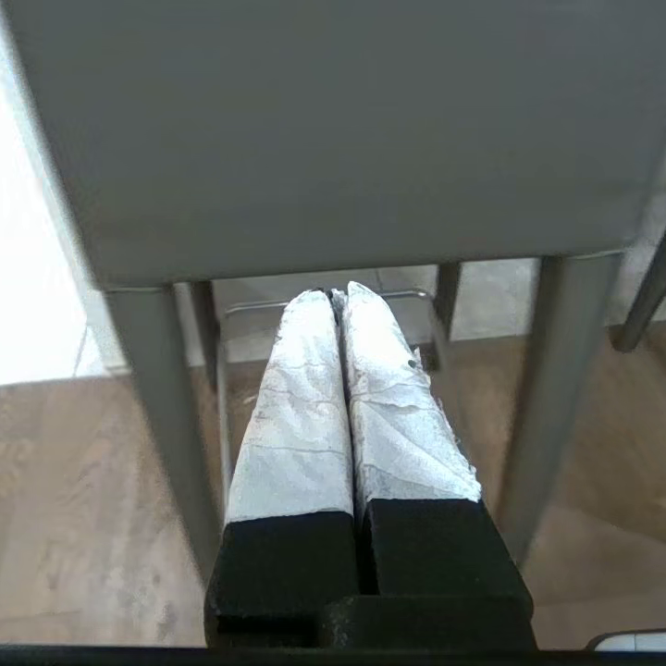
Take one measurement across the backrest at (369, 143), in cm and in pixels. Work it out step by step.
True span ≈ 36.0 cm
Endpoints: (48, 143), (665, 143)
Span in the image = 665 − 48 = 617 px
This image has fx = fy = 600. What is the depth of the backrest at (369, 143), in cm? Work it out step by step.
Depth = focal length × true span ÷ span in the image = 600 × 36.0 ÷ 617 = 35.0 cm
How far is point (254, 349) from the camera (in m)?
1.11
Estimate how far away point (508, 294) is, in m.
1.20
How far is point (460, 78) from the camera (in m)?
0.32
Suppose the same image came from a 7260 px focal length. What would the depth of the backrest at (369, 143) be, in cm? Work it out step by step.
Depth = focal length × true span ÷ span in the image = 7260 × 36.0 ÷ 617 = 423.6 cm
